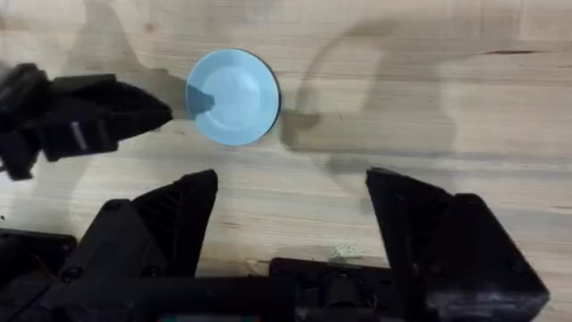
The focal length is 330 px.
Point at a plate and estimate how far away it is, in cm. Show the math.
Location: (233, 93)
Edge pixels: (232, 49), (232, 145)
Span in the image = 145 − 49 = 96 px
Physical span ≈ 11.4 cm
Distance from the camera = focal length × physical span ÷ span in the image = 330 × 11.4 ÷ 96 = 39.2 cm
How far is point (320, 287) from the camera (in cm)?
43.8
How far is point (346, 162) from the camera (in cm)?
40.1
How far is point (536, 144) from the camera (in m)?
0.365
